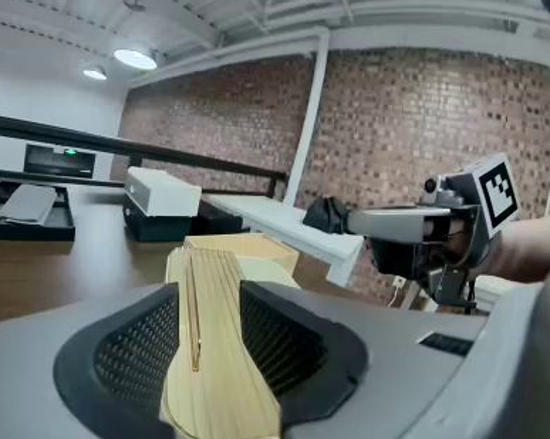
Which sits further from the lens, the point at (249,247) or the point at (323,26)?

The farther one is the point at (323,26).

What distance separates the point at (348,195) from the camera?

The point at (348,195) sits about 6.6 ft away.

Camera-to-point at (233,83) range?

Close to 8.4 ft.

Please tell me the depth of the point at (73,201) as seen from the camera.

The depth is 1.7 ft.

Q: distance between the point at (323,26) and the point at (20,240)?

I'd say 9.2 ft.

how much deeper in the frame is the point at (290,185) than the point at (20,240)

It's 6.4 ft farther away.

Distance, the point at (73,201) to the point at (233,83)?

Roughly 9.1 ft in a straight line.

